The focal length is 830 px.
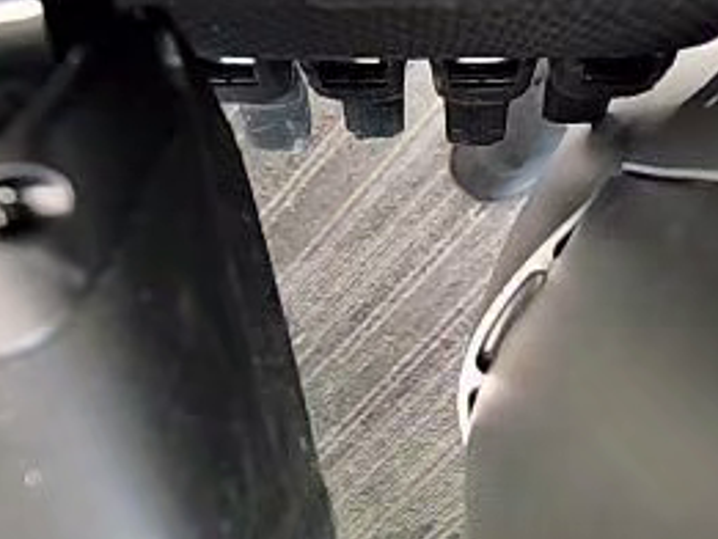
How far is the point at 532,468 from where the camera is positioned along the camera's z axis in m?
0.113

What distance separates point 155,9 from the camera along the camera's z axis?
0.065 m

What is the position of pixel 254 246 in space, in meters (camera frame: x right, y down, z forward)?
(-0.009, -0.002, 0.070)

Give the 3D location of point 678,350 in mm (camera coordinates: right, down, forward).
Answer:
(30, 8, 77)

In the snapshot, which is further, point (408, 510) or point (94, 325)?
point (408, 510)

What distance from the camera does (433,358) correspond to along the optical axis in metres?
0.679

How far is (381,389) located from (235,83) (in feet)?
1.929

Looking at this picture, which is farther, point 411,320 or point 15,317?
point 411,320

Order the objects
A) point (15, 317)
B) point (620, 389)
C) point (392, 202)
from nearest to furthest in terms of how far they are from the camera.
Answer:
point (15, 317), point (620, 389), point (392, 202)

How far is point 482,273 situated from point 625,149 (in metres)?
0.465

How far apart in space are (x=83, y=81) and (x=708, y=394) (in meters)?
0.055

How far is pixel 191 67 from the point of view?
0.214ft

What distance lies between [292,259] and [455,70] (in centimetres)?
57.4

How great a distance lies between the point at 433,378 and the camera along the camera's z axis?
682 millimetres

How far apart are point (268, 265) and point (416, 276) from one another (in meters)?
0.596

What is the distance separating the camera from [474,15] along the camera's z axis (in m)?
0.092

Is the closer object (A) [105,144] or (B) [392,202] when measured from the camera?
(A) [105,144]

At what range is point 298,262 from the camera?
0.688 m

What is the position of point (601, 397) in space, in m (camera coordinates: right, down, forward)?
(0.024, 0.012, 0.079)

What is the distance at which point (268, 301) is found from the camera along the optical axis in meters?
0.070

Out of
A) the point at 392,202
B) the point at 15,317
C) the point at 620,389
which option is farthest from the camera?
the point at 392,202

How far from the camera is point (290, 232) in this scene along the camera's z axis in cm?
68.5
